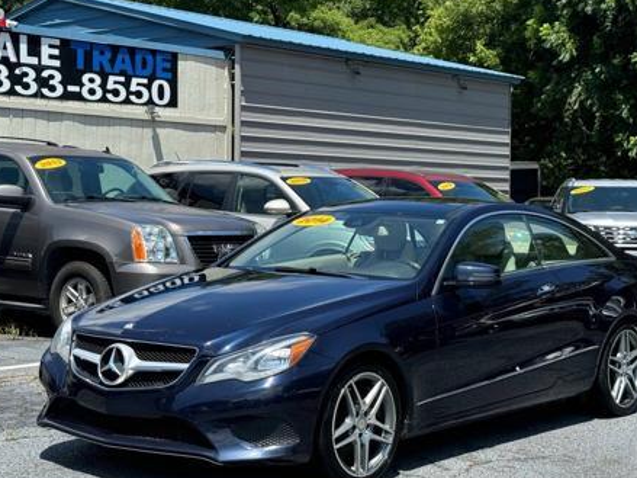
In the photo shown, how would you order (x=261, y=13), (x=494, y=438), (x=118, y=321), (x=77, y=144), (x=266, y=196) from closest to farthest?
(x=118, y=321)
(x=494, y=438)
(x=266, y=196)
(x=77, y=144)
(x=261, y=13)

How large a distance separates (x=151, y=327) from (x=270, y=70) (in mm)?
13550

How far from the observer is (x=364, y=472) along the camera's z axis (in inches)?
230

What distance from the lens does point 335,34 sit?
42.2 metres

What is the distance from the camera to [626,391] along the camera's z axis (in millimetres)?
7971

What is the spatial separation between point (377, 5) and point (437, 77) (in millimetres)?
26624

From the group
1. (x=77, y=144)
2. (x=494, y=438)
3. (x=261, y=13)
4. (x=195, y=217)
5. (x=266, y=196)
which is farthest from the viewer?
(x=261, y=13)

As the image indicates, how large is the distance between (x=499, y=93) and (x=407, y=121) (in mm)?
3487

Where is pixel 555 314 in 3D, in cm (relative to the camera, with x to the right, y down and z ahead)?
(148, 47, 726)

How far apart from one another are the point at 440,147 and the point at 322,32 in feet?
65.6

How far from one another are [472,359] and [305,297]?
3.71 ft

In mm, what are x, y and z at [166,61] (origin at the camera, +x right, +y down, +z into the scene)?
(-2303, -2676, 17434)

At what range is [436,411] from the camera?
20.8ft

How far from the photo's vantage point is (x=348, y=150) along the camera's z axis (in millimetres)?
20800

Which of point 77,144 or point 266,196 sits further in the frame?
point 77,144

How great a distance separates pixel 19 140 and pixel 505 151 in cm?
1401

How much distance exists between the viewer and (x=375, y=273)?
6556mm

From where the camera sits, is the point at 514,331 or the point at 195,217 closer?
the point at 514,331

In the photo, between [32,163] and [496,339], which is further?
[32,163]

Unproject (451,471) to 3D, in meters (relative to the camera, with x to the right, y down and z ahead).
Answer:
(0.73, 1.27, 6.32)

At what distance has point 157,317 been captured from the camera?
5886 mm

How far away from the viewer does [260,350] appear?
18.1 ft

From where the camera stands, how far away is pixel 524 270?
23.6 ft
